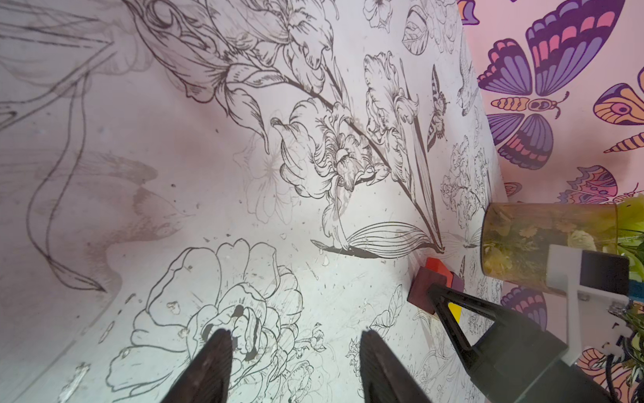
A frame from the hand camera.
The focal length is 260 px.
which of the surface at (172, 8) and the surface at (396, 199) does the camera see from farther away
the surface at (396, 199)

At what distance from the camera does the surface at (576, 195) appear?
68.3cm

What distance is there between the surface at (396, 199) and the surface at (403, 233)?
3.9cm

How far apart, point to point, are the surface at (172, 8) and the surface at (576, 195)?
88.5cm

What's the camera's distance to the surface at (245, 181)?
14.4cm

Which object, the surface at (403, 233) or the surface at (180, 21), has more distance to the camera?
the surface at (403, 233)

